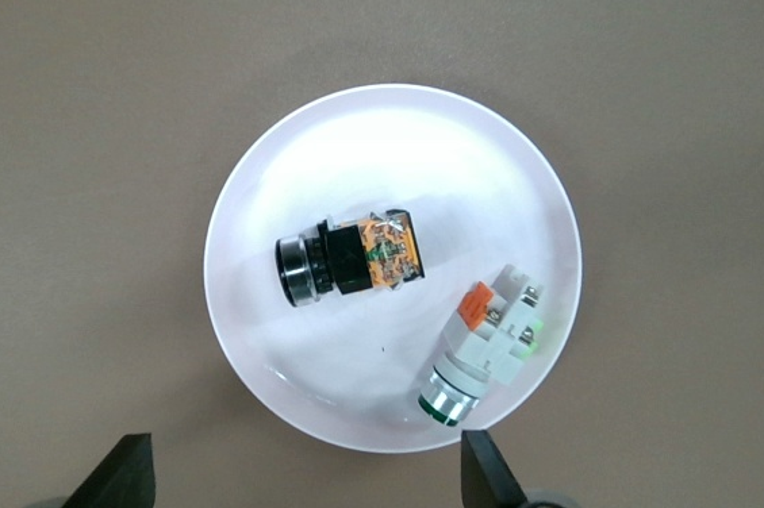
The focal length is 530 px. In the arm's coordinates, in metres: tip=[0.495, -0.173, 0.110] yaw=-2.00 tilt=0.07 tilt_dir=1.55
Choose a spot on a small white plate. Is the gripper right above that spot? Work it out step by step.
Small white plate: pixel (340, 364)
Where the gripper would land: (332, 332)
Error right in the picture ≈ 0.003 m
Error up in the picture ≈ -0.017 m
Picture right, in the arm's axes = (cos(yaw), sin(yaw)) = (cos(-2.00), sin(-2.00)) = (-0.416, -0.909)
Picture up, in the arm's axes = (-sin(yaw), cos(yaw)) = (0.909, -0.416)
Move = error right · picture right + error up · picture up = 0.003 · (-0.416, -0.909) + (-0.017) · (0.909, -0.416) = (-0.017, 0.004) m
New position = tip + move = (0.495, -0.173) + (-0.017, 0.004) = (0.478, -0.169) m
Length of the move = √((-0.017)² + 0.004²) = 0.017 m
Lined up (within 0.02 m)? 0.017 < 0.02, so yes
